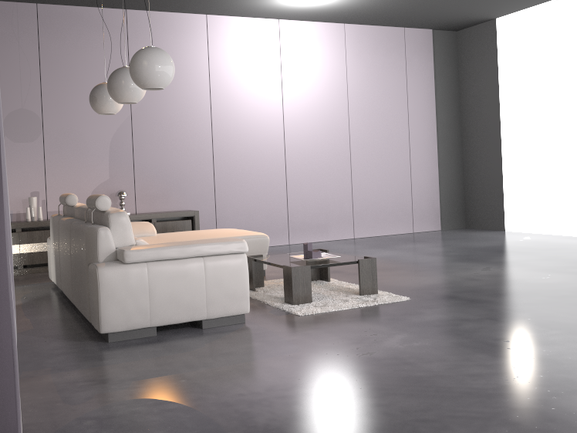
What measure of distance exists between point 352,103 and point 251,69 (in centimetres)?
155

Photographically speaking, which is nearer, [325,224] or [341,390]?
[341,390]

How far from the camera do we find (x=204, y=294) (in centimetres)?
424

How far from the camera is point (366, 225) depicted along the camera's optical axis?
963 centimetres

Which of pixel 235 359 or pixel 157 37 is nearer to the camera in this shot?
pixel 235 359

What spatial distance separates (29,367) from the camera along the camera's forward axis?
3594 mm

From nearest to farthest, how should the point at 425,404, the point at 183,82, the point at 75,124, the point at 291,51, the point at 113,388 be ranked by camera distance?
the point at 425,404
the point at 113,388
the point at 75,124
the point at 183,82
the point at 291,51

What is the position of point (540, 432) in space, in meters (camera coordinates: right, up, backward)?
(0.87, -0.74, -2.37)

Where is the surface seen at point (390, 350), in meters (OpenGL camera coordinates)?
(0.53, -0.69, -3.54)

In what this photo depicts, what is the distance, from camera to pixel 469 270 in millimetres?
6114

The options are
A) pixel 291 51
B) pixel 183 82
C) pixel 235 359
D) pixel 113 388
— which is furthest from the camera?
pixel 291 51

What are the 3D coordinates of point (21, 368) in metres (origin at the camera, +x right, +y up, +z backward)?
(-1.36, -0.77, -3.59)

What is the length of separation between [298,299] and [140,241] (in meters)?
1.18

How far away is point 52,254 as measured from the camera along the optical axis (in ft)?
20.0

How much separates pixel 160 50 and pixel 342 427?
300 centimetres

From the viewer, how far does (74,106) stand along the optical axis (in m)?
7.93

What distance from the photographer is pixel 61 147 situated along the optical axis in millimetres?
7896

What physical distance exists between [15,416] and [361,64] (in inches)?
310

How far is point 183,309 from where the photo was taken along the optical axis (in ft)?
13.7

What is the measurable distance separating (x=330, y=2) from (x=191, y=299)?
5.15 meters

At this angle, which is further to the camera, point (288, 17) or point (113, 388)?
point (288, 17)

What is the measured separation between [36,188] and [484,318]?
217 inches

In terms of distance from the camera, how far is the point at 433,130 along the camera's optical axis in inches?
396
